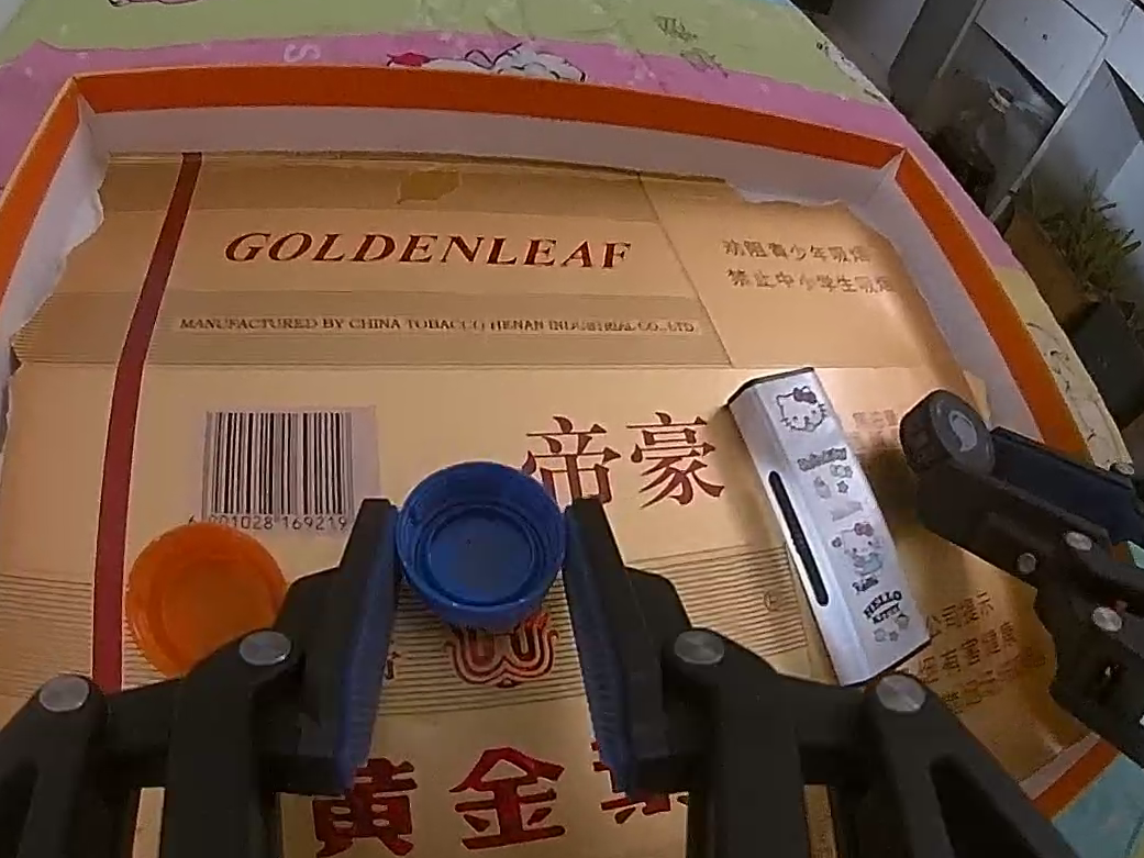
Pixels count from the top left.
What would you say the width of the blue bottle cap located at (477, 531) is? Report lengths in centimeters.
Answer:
3.1 cm
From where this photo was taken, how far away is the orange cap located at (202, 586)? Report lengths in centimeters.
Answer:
10.6 cm
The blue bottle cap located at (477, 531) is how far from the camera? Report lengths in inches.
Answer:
4.7 in
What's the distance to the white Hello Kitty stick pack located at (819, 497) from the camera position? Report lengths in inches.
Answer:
5.5 in
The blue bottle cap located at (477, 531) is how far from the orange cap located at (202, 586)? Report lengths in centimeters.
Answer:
5.1 cm
